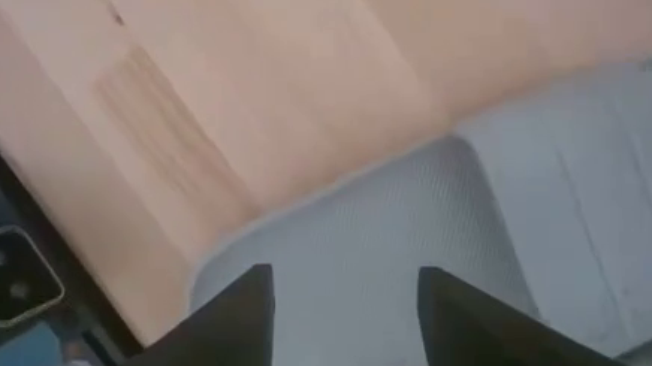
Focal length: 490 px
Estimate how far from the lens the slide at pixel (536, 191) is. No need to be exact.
It's about 0.15 metres away.
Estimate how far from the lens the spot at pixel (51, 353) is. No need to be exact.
It's about 0.23 metres away.
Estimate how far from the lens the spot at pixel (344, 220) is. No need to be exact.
It's about 0.20 metres away.
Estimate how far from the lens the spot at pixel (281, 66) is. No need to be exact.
It's about 0.22 metres away.
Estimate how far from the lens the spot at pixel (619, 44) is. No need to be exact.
It's about 0.21 metres away.
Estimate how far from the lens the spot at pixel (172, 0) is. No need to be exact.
It's about 0.22 metres away.
